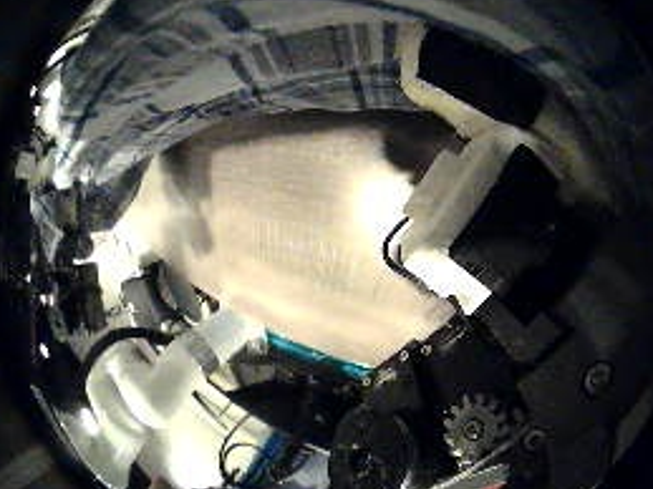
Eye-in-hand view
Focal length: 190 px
Out of point column 208, row 263 and point column 321, row 333, which is closer in? Point column 321, row 333 sits closer.
Between point column 422, row 318 and point column 296, row 364, what's closest to the camera? Point column 422, row 318 sits closer.
What's the camera's distance to point column 407, row 308? Roughly is fine. The camera is 16 cm from point column 407, row 308.
